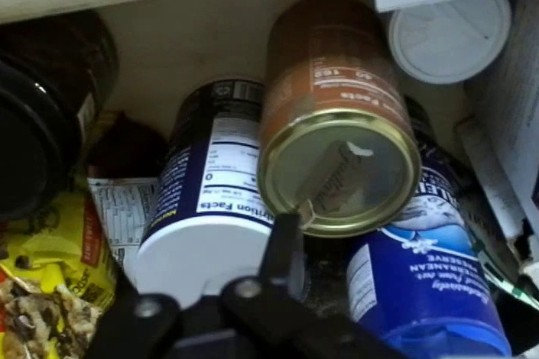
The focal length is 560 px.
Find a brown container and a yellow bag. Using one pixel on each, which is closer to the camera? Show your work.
Brown container: pixel (338, 157), depth ~ 25.7 cm
Yellow bag: pixel (46, 273), depth ~ 31.0 cm
Compare the depths: 25.7 < 31.0
Closer: brown container
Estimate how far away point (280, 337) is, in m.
0.09
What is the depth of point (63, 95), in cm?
27.1
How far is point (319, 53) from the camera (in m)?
0.28
